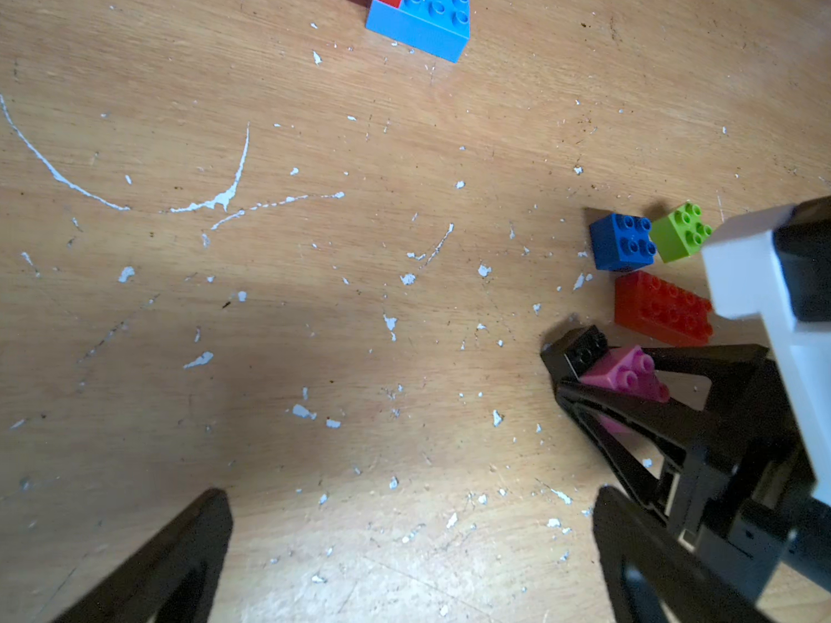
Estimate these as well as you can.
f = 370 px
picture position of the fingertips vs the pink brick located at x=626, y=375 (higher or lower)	lower
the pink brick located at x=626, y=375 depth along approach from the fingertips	9.4 centimeters
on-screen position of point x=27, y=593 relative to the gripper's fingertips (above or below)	below
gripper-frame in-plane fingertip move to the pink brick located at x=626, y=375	right by 11.7 centimeters, then down by 3.6 centimeters
